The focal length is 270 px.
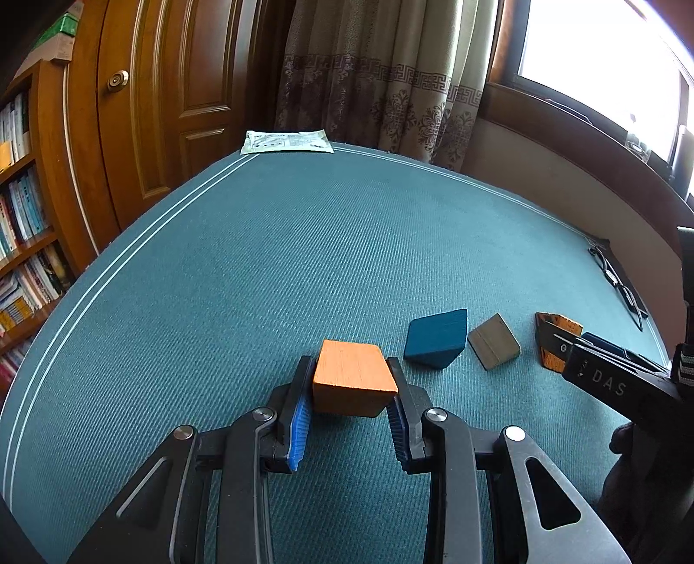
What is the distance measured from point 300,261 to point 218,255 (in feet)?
0.214

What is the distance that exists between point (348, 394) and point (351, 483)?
0.051 m

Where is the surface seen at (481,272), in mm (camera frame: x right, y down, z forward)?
(122, -20, 220)

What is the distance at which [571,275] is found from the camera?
253 millimetres

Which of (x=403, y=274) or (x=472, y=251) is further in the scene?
(x=472, y=251)

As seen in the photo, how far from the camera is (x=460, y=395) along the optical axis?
0.447ft

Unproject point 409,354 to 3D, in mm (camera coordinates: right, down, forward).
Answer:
(36, 35, 148)

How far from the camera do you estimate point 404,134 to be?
58.6cm

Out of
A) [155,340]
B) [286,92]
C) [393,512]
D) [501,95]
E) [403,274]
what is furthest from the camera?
[286,92]

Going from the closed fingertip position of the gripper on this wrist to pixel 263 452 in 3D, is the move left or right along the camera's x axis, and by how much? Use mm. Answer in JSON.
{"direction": "left", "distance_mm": 24}

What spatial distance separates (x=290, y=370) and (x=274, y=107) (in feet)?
3.221

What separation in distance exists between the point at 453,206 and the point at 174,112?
879 millimetres

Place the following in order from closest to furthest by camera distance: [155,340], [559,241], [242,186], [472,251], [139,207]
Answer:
[155,340] < [472,251] < [242,186] < [559,241] < [139,207]

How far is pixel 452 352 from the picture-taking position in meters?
0.133

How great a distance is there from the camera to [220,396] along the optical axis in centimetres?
11.7

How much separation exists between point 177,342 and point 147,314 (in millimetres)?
37

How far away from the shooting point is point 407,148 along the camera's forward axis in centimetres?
58.9

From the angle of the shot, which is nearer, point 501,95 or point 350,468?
point 350,468

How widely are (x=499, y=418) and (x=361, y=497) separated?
3.61 inches

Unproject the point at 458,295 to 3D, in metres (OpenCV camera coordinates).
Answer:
(0.086, 0.001, 0.194)

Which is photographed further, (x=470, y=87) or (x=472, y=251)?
(x=470, y=87)

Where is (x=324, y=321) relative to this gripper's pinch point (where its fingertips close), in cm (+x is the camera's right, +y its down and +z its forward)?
(-1.4, -1.8, 3.0)

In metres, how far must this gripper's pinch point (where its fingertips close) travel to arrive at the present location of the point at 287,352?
0.035

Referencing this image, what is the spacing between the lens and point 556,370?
0.152 m

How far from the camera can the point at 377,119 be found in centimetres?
60.1

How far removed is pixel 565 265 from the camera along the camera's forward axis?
0.872 feet

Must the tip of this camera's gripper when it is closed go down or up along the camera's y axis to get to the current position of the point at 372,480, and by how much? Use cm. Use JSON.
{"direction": "down", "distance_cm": 5.1}
